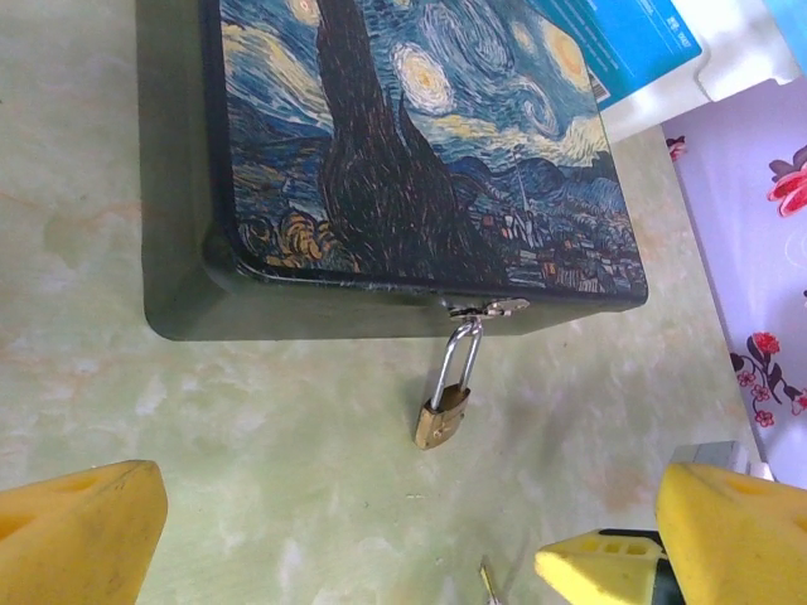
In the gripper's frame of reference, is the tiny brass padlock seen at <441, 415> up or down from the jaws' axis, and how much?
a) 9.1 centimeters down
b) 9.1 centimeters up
a
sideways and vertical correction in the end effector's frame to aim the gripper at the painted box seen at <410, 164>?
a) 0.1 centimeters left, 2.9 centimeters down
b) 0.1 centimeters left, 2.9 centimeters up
b
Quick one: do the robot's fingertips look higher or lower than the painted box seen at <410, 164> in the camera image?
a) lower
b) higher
a
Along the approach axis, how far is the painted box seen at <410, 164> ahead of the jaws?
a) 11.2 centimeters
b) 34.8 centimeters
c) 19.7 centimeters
a
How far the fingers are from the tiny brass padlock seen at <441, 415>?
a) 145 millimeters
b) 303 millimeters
a
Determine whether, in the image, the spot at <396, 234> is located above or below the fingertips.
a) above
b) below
a
